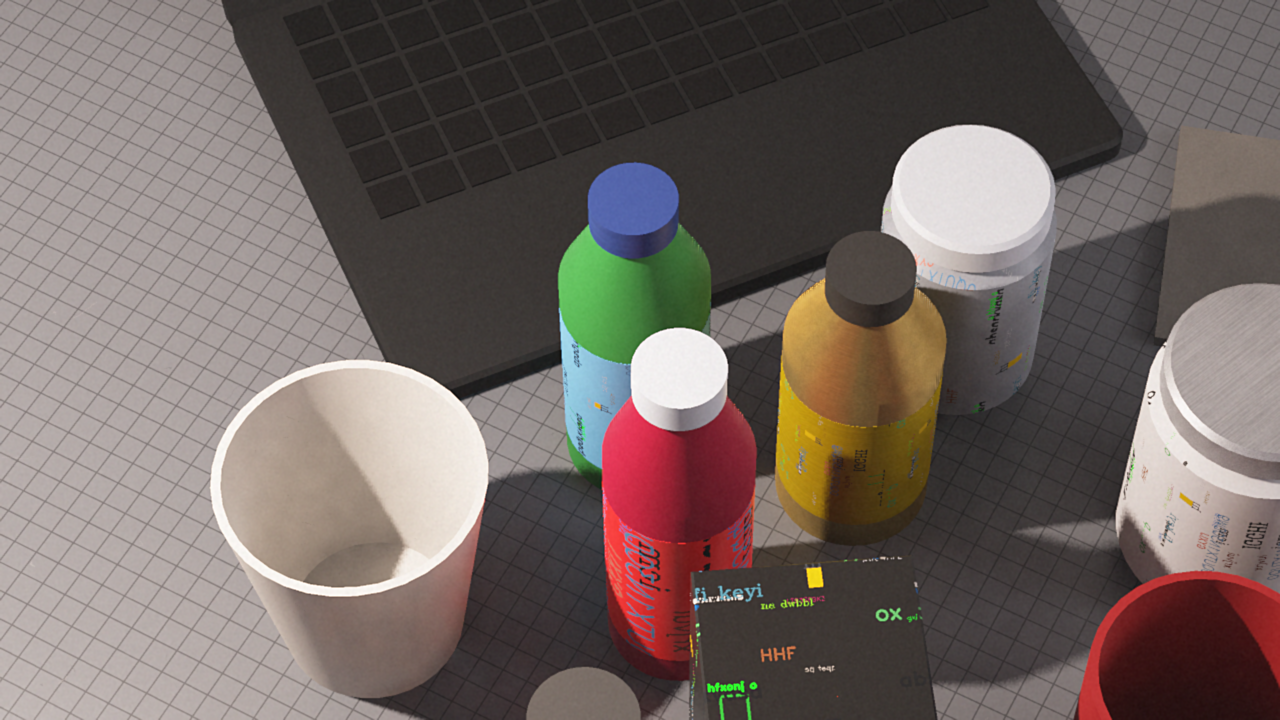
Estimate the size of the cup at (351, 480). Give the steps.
True size ≈ 11.7 cm
Endpoints: (291, 374), (450, 656)
Apparent size = √((450 - 291)² + (656 - 374)²) = 324 px
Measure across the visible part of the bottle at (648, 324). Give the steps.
True size ≈ 5.1 cm
Endpoints: (561, 328), (710, 322)
Apparent size = √((710 - 561)² + (328 - 322)²) = 149 px
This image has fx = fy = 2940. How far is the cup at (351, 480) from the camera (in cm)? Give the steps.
Distance from the camera = focal length × true size / apparent size = 2940 × 11.7 / 324 = 106.2 cm
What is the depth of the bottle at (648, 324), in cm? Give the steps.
Distance from the camera = focal length × true size / apparent size = 2940 × 5.1 / 149 = 100.6 cm
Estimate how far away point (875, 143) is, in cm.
115.3
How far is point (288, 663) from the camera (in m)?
1.04
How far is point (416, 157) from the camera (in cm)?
115.0
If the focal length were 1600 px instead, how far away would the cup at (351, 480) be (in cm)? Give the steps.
Distance from the camera = focal length × true size / apparent size = 1600 × 11.7 / 324 = 57.8 cm
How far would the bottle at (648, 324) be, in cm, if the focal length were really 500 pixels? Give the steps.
Distance from the camera = focal length × true size / apparent size = 500 × 5.1 / 149 = 17.1 cm
